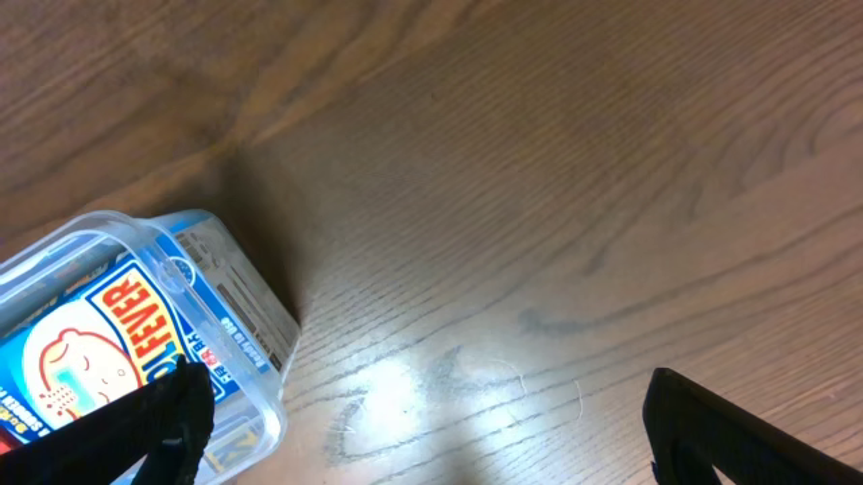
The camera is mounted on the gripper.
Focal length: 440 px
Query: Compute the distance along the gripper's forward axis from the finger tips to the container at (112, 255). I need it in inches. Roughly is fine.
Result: 5in.
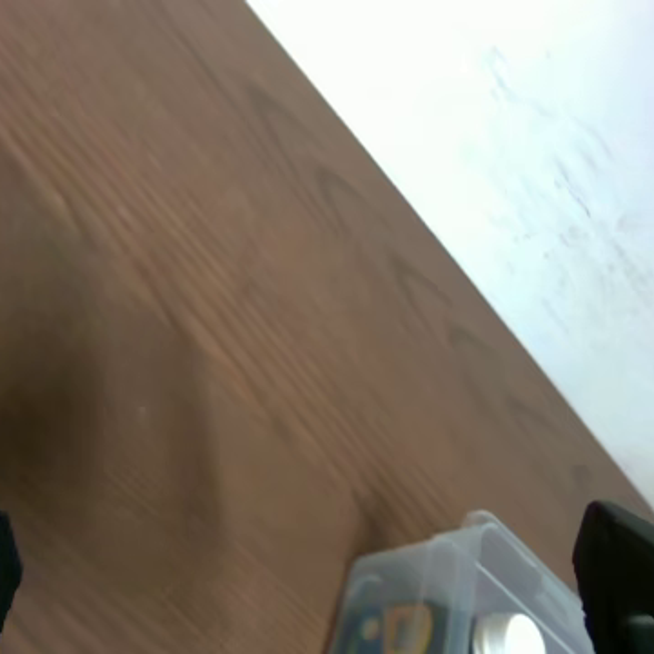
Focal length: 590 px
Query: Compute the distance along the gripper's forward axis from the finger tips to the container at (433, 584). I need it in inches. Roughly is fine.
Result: 6in.
